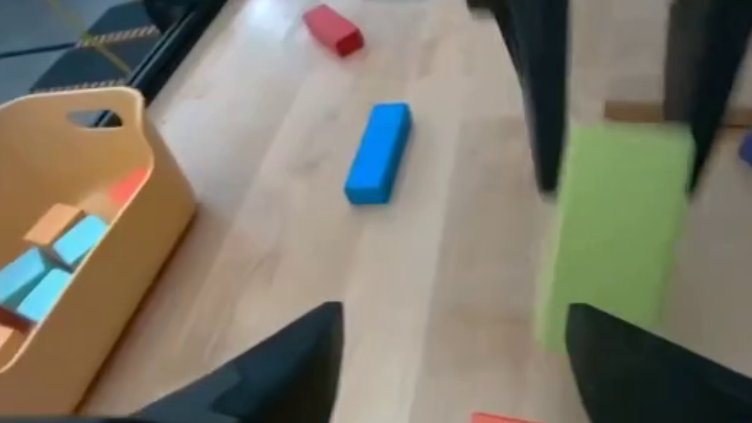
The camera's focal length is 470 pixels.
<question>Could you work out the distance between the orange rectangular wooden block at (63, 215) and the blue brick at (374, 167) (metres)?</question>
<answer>Estimated: 0.205 metres.</answer>
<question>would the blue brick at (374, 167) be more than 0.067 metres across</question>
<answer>No.</answer>
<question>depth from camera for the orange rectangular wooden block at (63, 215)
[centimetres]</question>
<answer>Roughly 29.9 centimetres.</answer>
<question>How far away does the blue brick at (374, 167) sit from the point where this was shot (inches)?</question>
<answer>11.0 inches.</answer>
